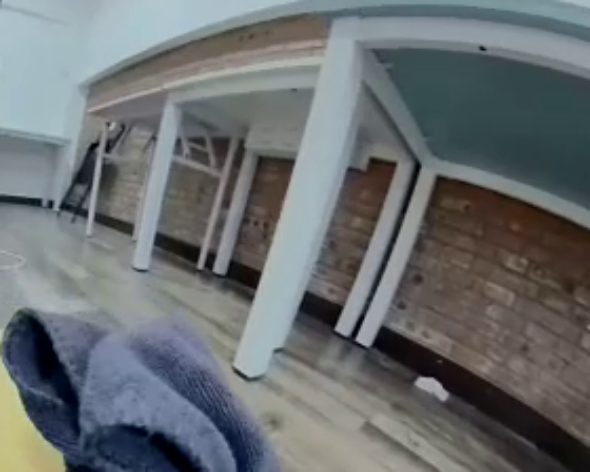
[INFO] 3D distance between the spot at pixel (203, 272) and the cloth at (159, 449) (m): 1.60
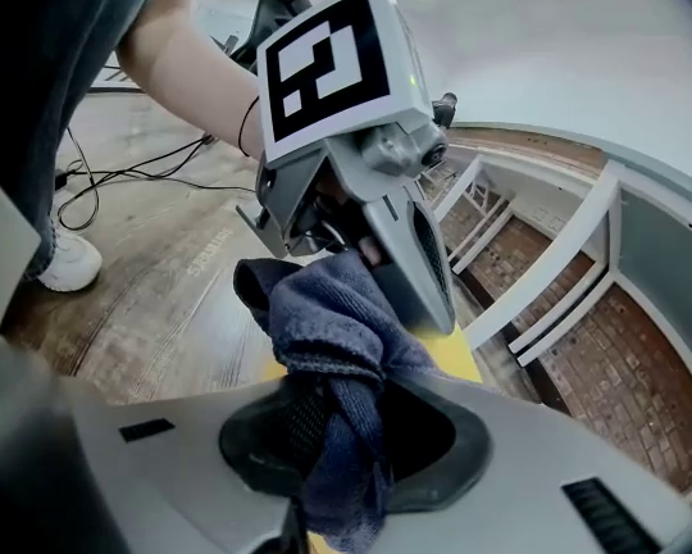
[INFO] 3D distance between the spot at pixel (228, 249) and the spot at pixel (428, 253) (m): 0.40
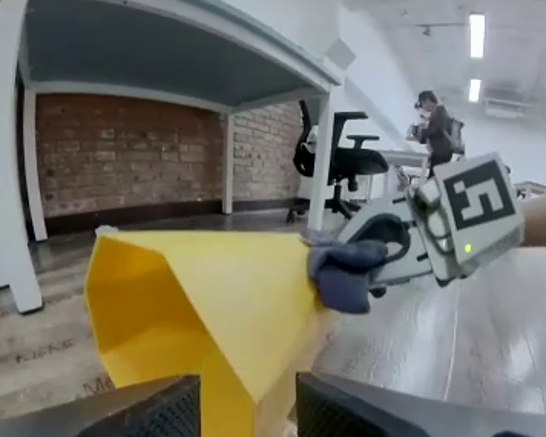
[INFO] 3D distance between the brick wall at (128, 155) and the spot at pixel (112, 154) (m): 0.08
